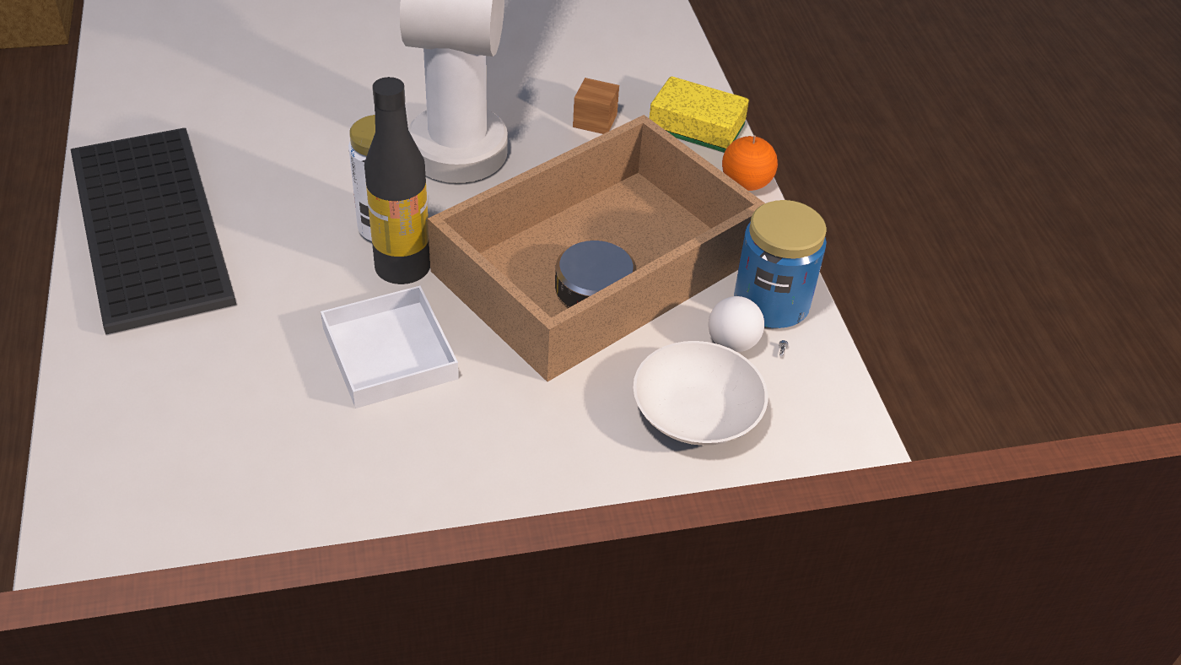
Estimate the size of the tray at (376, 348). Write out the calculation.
Real size ≈ 11.0 cm
Endpoints: (335, 360), (441, 330)
Size in the image = √((441 - 335)² + (360 - 330)²) = 110 px
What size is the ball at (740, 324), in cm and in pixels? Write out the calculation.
Real size ≈ 5.5 cm
Endpoints: (711, 313), (762, 333)
Size in the image = √((762 - 711)² + (333 - 313)²) = 55 px
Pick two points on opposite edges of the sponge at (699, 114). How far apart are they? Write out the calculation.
Real size ≈ 11.1 cm
Endpoints: (653, 101), (741, 127)
Size in the image = √((741 - 653)² + (127 - 101)²) = 92 px
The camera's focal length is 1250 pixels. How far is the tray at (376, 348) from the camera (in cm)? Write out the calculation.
Depth = focal length · real size / size in the image = 1250 · 11.0 / 110 = 125.0 cm
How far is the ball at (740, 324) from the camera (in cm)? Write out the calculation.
Depth = focal length · real size / size in the image = 1250 · 5.5 / 55 = 125.0 cm
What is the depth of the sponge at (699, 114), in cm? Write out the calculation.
Depth = focal length · real size / size in the image = 1250 · 11.1 / 92 = 150.8 cm
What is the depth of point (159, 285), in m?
1.28
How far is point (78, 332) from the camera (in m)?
1.25
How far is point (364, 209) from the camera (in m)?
1.33
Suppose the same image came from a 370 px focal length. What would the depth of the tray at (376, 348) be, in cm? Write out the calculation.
Depth = focal length · real size / size in the image = 370 · 11.0 / 110 = 37.0 cm
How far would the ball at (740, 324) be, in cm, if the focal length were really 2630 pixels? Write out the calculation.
Depth = focal length · real size / size in the image = 2630 · 5.5 / 55 = 263.0 cm
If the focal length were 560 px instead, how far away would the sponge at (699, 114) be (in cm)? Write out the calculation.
Depth = focal length · real size / size in the image = 560 · 11.1 / 92 = 67.6 cm
